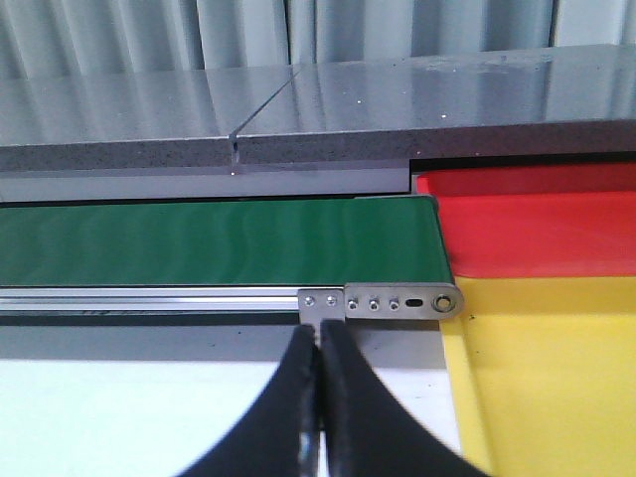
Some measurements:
In this wrist-cam shot, is the yellow tray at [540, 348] right of the fingers? Write 1 for yes and 0 for no.

1

How far away along the pointing direction is the yellow tray from the gripper fingertips? I need it in millimetres. Number only.

214

